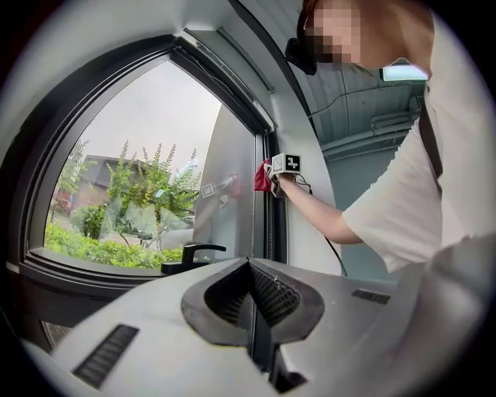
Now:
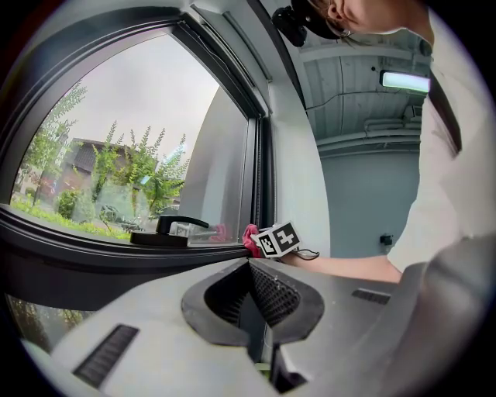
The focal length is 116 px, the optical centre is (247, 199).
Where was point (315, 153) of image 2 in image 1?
[323, 163]
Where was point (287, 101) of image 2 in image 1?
[291, 112]
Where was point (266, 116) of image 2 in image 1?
[272, 131]
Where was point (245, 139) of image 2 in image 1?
[253, 155]
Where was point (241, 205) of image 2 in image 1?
[253, 221]
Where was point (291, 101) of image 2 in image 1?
[295, 111]
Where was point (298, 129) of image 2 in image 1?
[304, 142]
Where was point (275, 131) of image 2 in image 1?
[282, 145]
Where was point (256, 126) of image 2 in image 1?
[263, 142]
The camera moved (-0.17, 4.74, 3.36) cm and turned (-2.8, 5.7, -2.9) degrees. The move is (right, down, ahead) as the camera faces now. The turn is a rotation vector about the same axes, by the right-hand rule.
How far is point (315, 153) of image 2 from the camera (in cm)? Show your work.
In image 1: (323, 163)
Lens distortion: too large to triangulate
Depth ≈ 47.5 cm
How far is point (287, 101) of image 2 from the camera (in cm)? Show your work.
In image 1: (291, 112)
Lens distortion: too large to triangulate
Depth ≈ 65.3 cm
